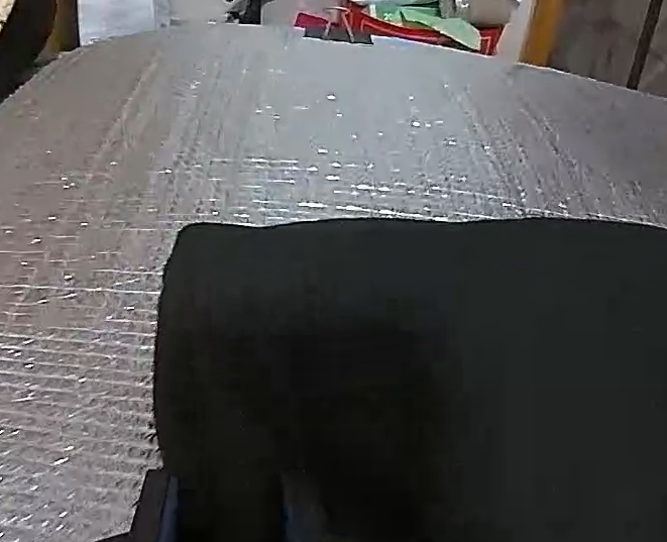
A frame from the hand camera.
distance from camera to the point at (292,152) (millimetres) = 276
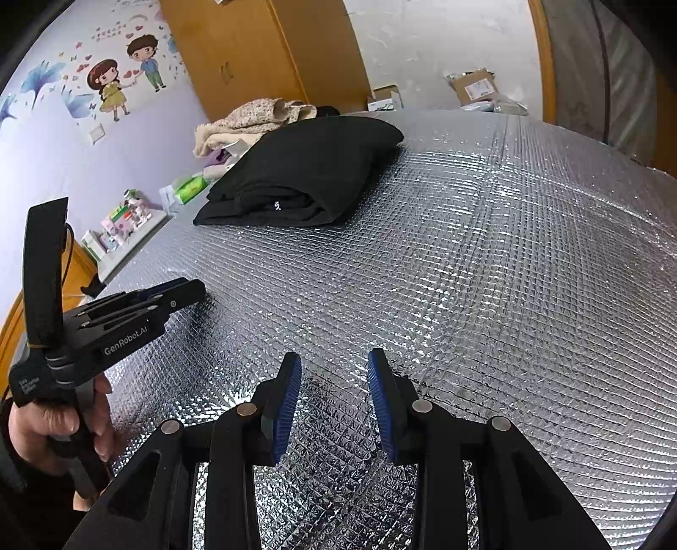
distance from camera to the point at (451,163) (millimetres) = 234
